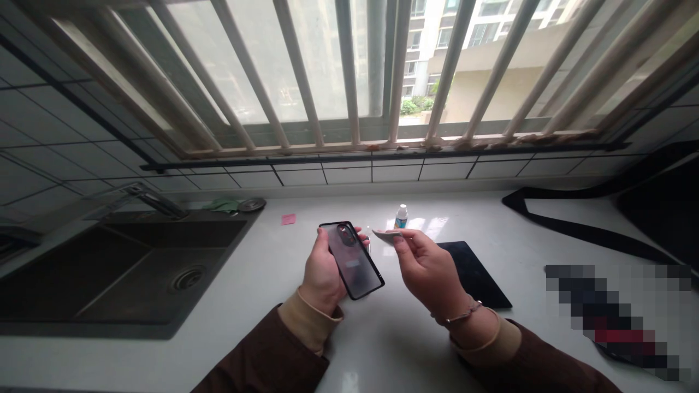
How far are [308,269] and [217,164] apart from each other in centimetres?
51.7

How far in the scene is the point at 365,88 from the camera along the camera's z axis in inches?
19.52

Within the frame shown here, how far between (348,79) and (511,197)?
60.4 centimetres

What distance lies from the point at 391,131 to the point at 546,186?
553mm

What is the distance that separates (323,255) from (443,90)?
500 millimetres

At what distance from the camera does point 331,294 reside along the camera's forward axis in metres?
0.255

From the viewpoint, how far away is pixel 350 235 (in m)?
0.354

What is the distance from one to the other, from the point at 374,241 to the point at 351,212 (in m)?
0.218

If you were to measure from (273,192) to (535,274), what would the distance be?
0.732 metres

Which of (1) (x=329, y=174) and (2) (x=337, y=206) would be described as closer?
(1) (x=329, y=174)

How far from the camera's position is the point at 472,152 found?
484 mm

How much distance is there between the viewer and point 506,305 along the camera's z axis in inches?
11.83

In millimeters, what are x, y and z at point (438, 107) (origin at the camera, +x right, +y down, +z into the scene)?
(195, -278, 406)

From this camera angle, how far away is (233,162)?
0.524 metres

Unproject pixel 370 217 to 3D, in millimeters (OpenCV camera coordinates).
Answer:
(55, 94, 617)

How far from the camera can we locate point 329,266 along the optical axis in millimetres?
259

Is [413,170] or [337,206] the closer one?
[413,170]

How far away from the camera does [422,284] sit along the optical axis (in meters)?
0.234

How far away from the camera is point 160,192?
24.03 inches

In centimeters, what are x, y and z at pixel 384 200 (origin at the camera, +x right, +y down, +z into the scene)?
(10.0, 1.3, 59.1)
